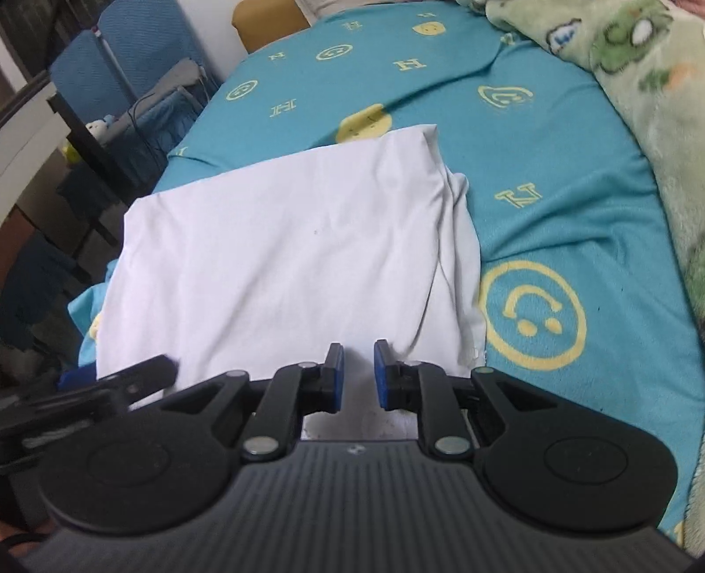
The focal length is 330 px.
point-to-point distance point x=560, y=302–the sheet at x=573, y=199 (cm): 8.5
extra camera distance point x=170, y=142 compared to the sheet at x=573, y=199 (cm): 69.7
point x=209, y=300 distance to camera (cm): 18.8
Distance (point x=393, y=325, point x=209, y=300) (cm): 11.5
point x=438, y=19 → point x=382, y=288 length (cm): 72.3
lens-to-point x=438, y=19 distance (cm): 56.0
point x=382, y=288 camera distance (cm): 16.1
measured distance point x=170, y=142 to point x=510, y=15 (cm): 102.6
